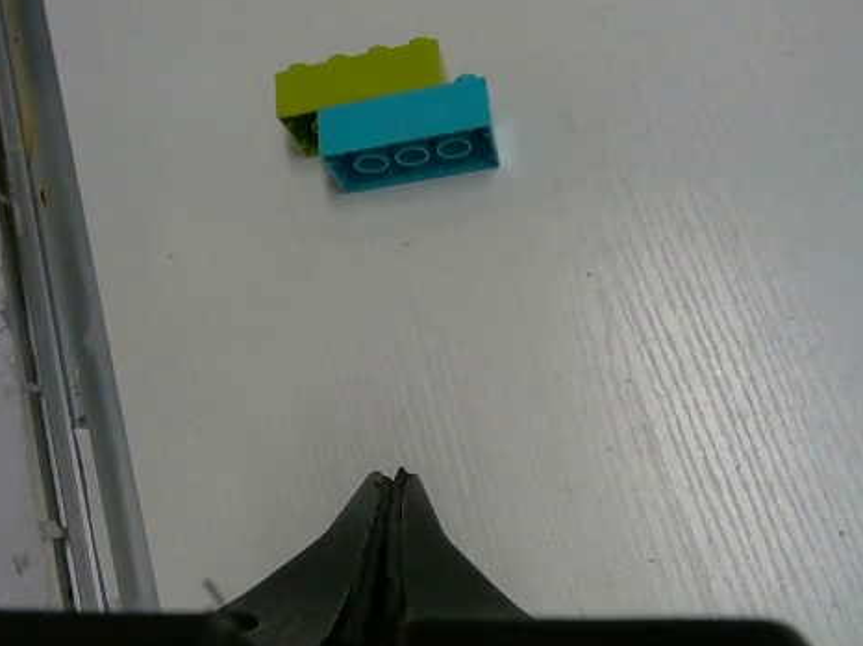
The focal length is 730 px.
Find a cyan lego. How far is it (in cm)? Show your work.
Location: (410, 141)
Edge pixels: (318, 150), (492, 120)
Size in the image = sqrt((492 - 318)**2 + (150 - 120)**2) = 177 px
Physical size ~ 6.4 cm
Depth = focal length * physical size / size in the image = 730 * 6.4 / 177 = 26.4 cm
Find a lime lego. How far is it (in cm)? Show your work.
Location: (360, 82)
Edge pixels: (282, 119), (433, 37)
Size in the image = sqrt((433 - 282)**2 + (119 - 37)**2) = 172 px
Physical size ~ 6.4 cm
Depth = focal length * physical size / size in the image = 730 * 6.4 / 172 = 27.2 cm
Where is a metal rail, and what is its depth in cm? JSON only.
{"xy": [56, 289], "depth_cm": 31.8}
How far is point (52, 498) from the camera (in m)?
0.300
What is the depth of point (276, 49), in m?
0.313
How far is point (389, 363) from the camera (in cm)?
28.0
